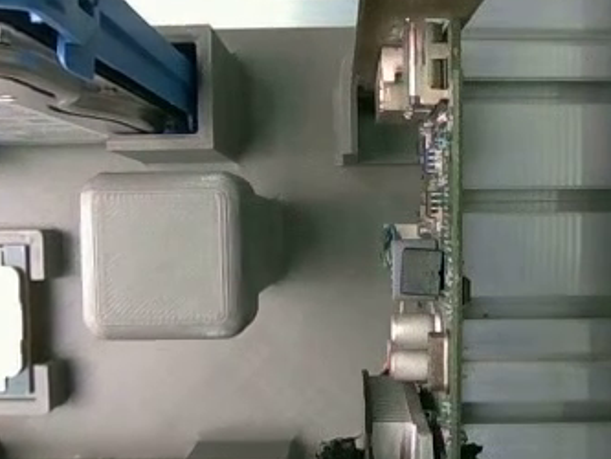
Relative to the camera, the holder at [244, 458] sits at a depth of 24.7 centimeters.
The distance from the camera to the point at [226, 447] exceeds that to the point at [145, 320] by 13.5 centimeters.
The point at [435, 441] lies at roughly 12.8 centimeters from the camera.
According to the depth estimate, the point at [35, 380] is 26.1 centimeters from the camera.
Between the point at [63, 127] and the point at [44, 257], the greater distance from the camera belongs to the point at [44, 257].
